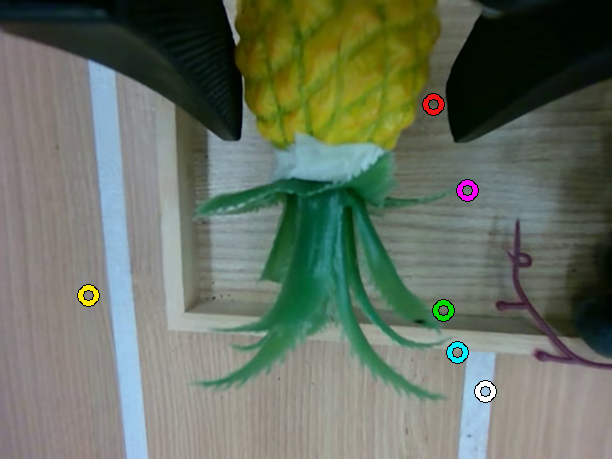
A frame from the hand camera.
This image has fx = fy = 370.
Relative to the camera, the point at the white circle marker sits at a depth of 16.1 cm.
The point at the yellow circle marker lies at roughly 17.5 cm from the camera.
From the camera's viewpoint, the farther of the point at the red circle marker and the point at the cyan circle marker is the point at the cyan circle marker.
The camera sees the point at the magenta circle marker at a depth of 14.1 cm.
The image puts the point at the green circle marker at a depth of 14.7 cm.
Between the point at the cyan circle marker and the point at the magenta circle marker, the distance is 7.1 cm.
